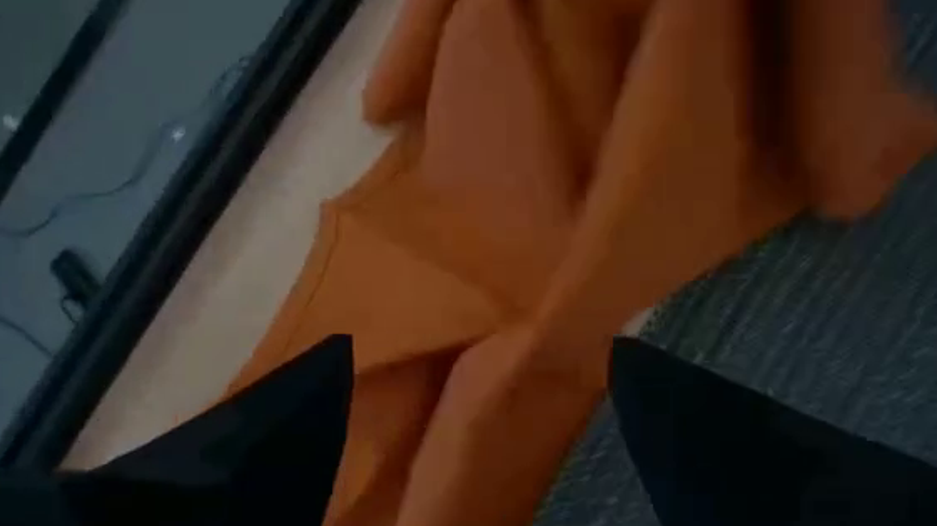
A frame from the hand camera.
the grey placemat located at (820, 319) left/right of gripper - right
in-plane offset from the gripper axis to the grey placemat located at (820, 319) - 14 centimeters right; 4 centimeters down
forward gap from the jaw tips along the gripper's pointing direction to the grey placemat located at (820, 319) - 9 centimeters
